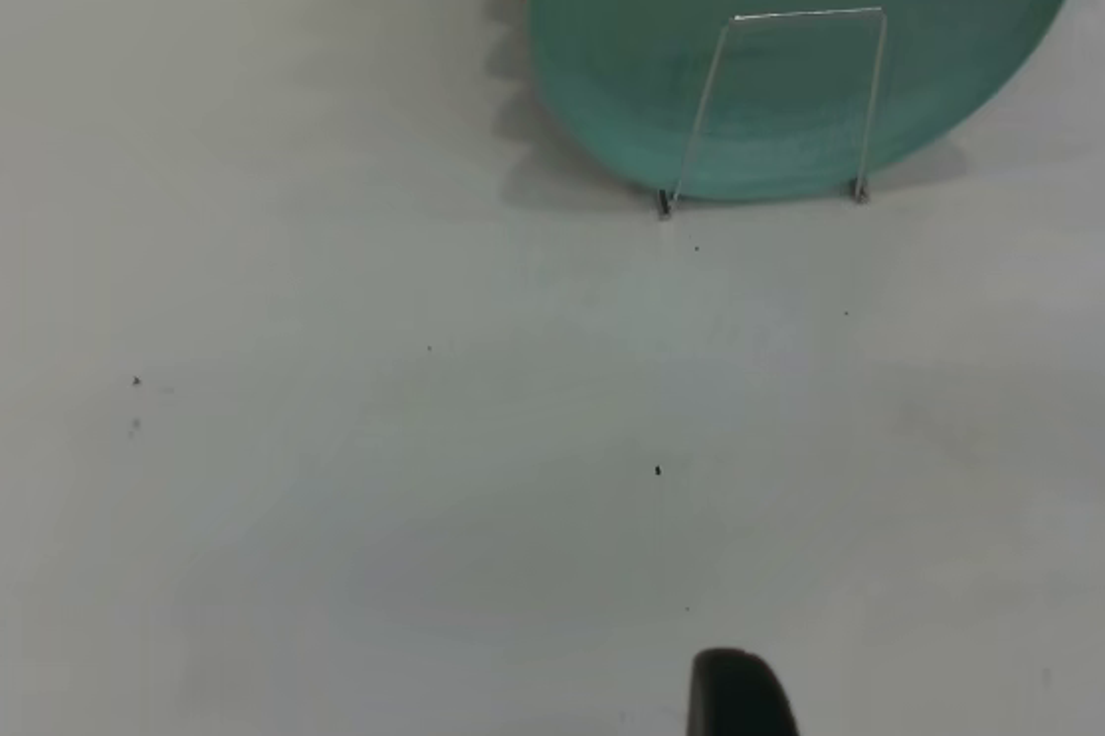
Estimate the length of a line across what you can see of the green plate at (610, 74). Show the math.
Real span ≈ 17.9 cm
Edge pixels: (537, 89), (999, 89)
Span in pixels = 999 − 537 = 462 px
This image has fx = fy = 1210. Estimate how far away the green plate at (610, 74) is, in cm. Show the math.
Depth = focal length × real span / span in pixels = 1210 × 17.9 / 462 = 46.9 cm
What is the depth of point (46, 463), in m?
0.481
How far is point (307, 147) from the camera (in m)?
0.546
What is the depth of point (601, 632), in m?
0.444
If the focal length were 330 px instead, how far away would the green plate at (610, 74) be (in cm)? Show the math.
Depth = focal length × real span / span in pixels = 330 × 17.9 / 462 = 12.8 cm
